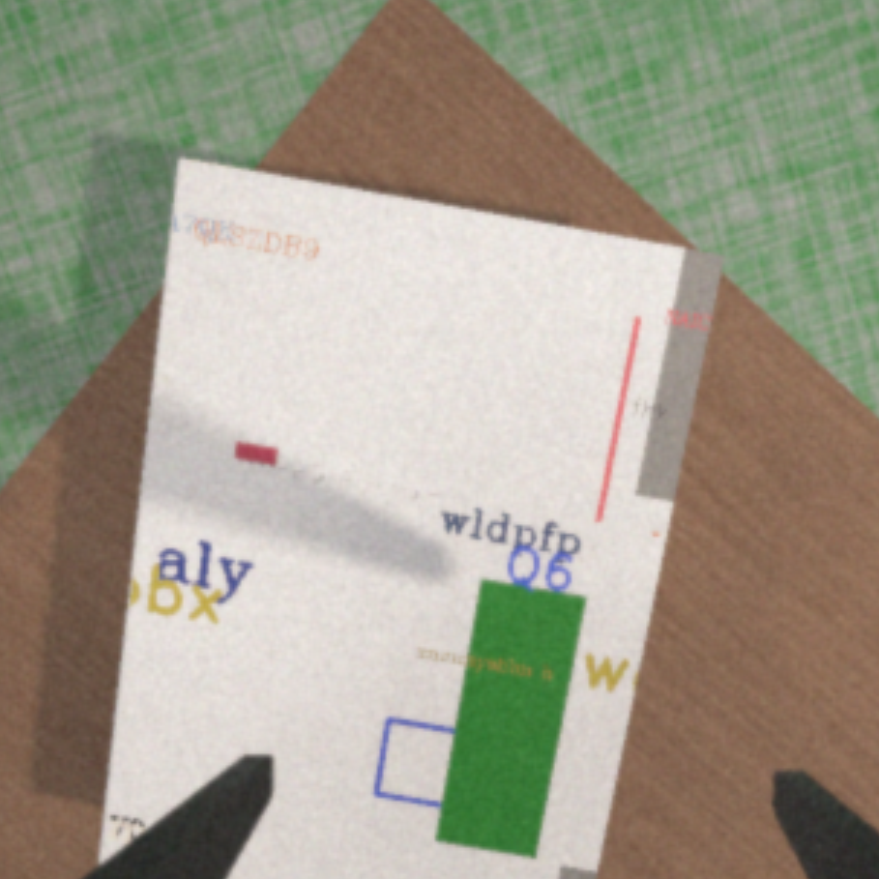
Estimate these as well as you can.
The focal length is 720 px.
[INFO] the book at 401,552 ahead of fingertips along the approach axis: 5.6 cm
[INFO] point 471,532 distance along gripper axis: 5.6 cm
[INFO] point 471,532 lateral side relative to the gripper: Left
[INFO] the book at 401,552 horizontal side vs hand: Left
